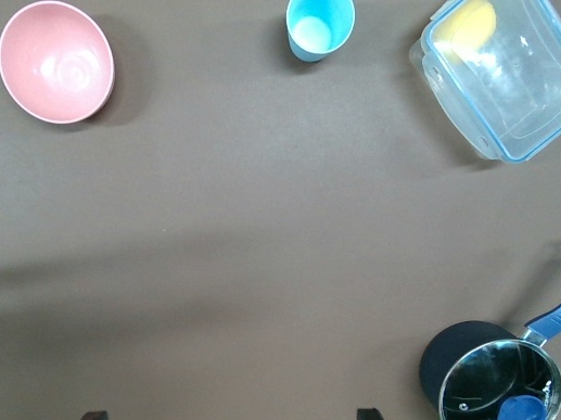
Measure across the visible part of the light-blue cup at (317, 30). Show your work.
Physical size ~ 8.1 cm
Endpoints: (288, 30), (351, 30)
Size in the image = 351 - 288 = 63 px
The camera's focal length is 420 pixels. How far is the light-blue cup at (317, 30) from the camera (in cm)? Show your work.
Depth = focal length * physical size / size in the image = 420 * 8.1 / 63 = 54.0 cm
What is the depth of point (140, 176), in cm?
58.1
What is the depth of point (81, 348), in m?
0.64
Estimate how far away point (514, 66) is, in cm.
52.4
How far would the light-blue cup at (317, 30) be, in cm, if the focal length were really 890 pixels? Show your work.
Depth = focal length * physical size / size in the image = 890 * 8.1 / 63 = 114.4 cm
